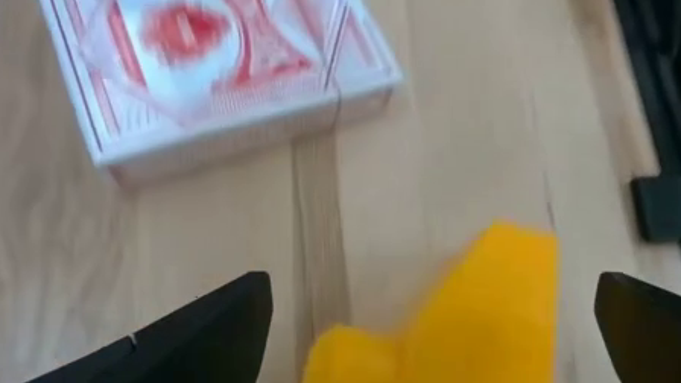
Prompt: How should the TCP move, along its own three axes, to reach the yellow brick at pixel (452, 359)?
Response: Right by 0.1 inches, down by 0.7 inches, forward by 0.1 inches

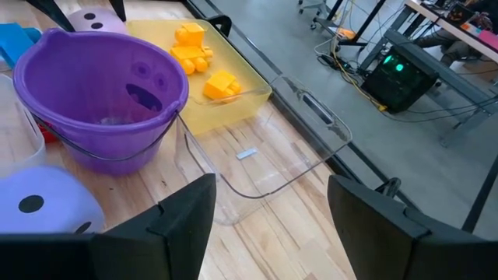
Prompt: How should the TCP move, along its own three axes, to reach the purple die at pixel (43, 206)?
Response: Left by 7.7 inches, down by 3.1 inches, forward by 3.7 inches

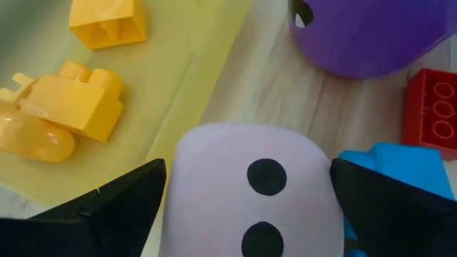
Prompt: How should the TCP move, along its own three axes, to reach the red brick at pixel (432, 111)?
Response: Right by 5.3 inches, up by 0.5 inches, forward by 2.5 inches

